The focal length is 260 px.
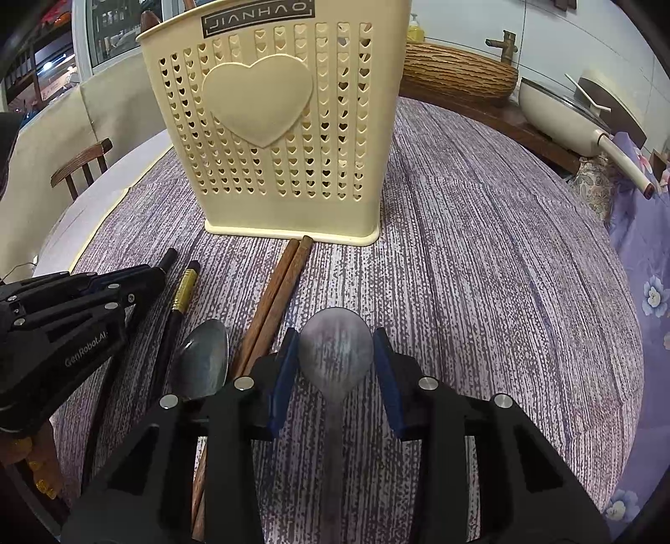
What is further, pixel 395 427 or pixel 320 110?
pixel 320 110

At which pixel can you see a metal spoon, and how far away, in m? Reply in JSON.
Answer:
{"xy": [202, 360], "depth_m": 0.103}

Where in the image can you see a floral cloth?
[641,293]

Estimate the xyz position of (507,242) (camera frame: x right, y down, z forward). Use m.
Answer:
(0.139, -0.023, 0.175)

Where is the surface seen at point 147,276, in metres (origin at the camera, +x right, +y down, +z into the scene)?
(-0.114, 0.004, 0.126)

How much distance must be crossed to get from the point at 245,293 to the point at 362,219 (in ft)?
0.276

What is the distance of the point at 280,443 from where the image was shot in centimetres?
9.5

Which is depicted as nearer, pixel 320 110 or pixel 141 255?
pixel 320 110

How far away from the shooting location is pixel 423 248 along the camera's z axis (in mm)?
169

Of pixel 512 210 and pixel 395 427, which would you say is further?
pixel 512 210

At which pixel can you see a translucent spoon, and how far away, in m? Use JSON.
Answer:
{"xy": [337, 355], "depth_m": 0.113}

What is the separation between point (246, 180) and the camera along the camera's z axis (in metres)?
0.143

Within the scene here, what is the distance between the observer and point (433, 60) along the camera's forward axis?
43.9cm

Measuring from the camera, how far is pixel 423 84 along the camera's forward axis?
52.7 centimetres

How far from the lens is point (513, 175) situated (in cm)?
25.0

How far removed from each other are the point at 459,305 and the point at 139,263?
0.763 feet

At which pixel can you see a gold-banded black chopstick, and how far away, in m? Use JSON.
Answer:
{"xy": [183, 288], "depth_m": 0.140}

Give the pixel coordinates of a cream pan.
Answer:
[561, 112]

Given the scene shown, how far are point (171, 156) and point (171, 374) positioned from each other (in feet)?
1.043

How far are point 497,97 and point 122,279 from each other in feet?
2.663

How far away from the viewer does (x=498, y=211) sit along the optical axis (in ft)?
0.655

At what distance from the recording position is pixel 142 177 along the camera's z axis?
0.255 m

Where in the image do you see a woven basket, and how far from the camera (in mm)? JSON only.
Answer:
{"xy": [456, 76], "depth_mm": 444}
